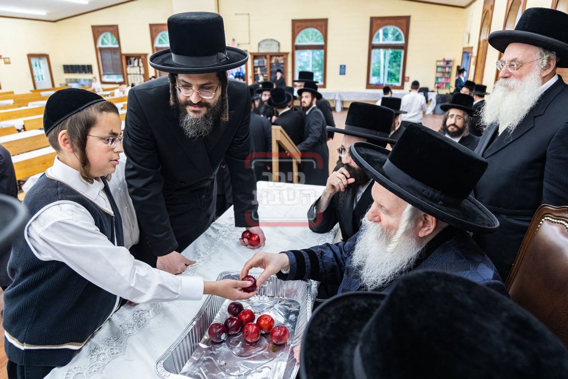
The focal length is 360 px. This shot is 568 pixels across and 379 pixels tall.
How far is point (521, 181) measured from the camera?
6.72 feet

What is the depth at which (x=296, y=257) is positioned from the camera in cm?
165

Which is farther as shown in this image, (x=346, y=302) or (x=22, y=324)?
(x=22, y=324)

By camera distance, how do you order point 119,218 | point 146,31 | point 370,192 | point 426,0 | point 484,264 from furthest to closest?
point 146,31
point 426,0
point 370,192
point 119,218
point 484,264

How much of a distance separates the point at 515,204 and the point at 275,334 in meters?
1.66

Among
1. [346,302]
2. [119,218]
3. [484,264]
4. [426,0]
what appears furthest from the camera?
[426,0]

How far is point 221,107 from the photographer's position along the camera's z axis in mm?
2047

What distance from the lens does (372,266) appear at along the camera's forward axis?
4.64 feet

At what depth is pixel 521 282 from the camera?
1418 millimetres

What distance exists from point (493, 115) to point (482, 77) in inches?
369

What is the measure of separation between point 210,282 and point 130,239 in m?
0.81

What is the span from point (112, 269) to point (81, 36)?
21.6 meters

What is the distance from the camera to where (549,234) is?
1.34 meters

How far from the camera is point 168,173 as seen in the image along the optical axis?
2102mm

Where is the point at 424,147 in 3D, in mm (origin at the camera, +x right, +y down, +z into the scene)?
(442, -133, 1124)

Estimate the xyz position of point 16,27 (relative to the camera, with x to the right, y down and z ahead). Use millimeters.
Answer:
(-12986, -7842, 17312)

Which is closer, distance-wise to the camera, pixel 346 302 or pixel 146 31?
pixel 346 302

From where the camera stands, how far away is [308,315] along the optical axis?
4.62ft

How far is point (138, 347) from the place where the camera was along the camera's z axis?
4.20 feet

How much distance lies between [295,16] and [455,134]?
13.7 metres

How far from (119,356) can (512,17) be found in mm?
9809

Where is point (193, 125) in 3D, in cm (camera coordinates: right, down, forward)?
(-49, -35, 193)
